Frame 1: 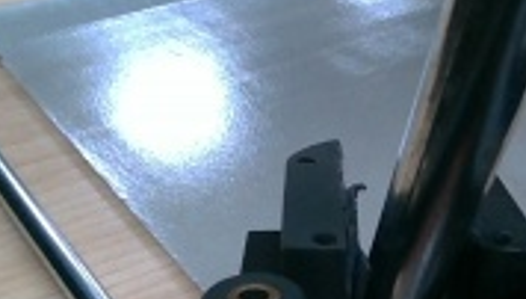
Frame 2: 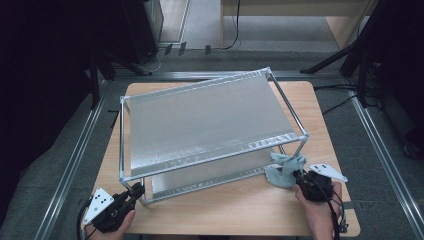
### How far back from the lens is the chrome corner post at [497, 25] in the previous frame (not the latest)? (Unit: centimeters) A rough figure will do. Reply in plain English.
The chrome corner post at [497, 25] in the previous frame (not the latest) has a depth from the camera of 7 centimeters.

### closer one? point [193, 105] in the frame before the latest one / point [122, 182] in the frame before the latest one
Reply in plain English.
The nearer to the camera, of point [193, 105] in the frame before the latest one and point [122, 182] in the frame before the latest one, is point [122, 182] in the frame before the latest one.

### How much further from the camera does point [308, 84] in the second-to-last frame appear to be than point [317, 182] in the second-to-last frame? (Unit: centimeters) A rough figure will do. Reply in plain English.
Behind point [317, 182] in the second-to-last frame, at a greater camera distance, sits point [308, 84] in the second-to-last frame, by 20 centimeters.

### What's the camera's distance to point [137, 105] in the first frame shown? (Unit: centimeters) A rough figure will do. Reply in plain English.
Seen from the camera, point [137, 105] in the first frame shown lies at a depth of 27 centimeters.

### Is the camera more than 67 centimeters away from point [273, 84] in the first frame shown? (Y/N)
N.

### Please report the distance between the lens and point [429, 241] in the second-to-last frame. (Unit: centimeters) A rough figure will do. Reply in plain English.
From the lens, point [429, 241] in the second-to-last frame is about 8 centimeters away.

